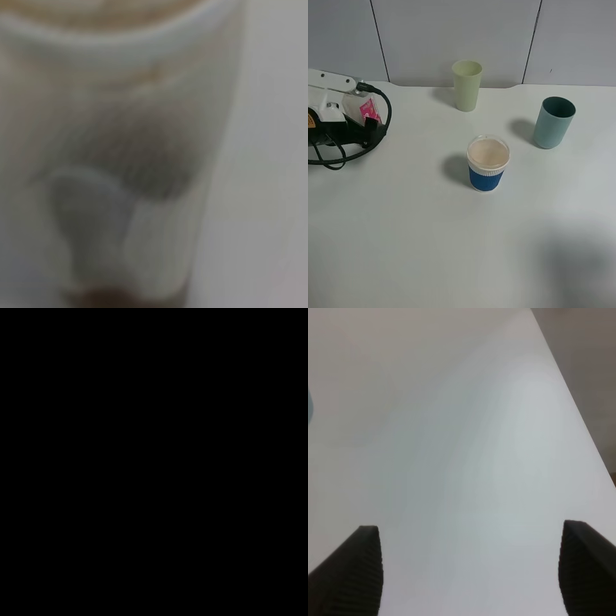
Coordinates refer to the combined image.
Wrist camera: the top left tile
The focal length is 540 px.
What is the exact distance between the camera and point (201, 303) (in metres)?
0.145

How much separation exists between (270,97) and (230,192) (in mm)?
40

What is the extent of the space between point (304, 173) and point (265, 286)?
0.039m

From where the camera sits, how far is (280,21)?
0.202 metres

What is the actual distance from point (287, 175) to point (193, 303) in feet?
0.164

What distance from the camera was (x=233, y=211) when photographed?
16.0 centimetres

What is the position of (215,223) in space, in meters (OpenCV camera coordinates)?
(0.018, 0.020, 0.158)

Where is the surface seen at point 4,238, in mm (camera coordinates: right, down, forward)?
(-42, 23, 152)

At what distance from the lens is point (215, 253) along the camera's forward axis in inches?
6.02

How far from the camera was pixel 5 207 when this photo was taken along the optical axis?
157mm

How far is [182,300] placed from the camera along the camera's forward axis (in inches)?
5.73

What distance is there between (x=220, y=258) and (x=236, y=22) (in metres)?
0.093

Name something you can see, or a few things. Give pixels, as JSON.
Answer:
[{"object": "bottle", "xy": [104, 113]}]

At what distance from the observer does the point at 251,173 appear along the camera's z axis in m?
0.167

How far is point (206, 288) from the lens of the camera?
0.147 meters
